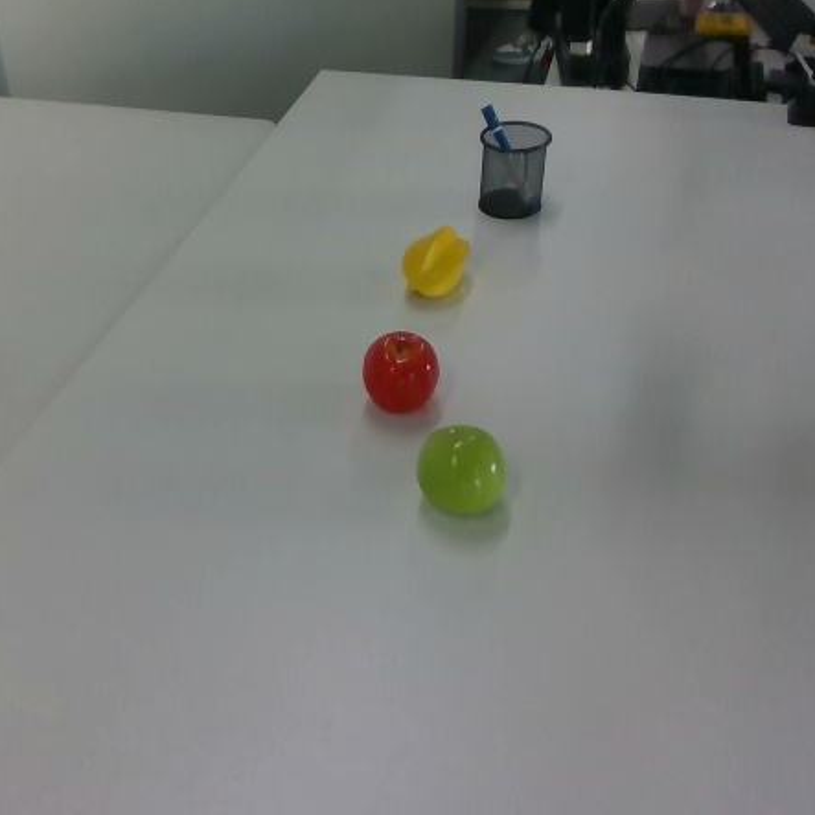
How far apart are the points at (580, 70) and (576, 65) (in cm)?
0.7
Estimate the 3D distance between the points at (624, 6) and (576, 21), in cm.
8.7
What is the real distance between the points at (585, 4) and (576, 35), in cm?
2.7
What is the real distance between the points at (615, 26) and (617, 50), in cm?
2.3
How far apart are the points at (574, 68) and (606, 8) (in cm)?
5.8
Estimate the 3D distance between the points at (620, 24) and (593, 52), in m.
0.093
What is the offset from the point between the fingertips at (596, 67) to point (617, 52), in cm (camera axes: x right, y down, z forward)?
2.8, -2.2, 2.7
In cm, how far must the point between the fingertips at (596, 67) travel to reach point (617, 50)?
4.4
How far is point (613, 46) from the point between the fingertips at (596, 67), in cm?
4.4
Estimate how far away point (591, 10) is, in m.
0.983
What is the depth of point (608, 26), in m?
1.092
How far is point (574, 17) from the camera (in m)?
1.016
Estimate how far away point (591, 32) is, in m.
0.992
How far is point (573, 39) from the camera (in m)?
1.001
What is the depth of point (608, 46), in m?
1.102
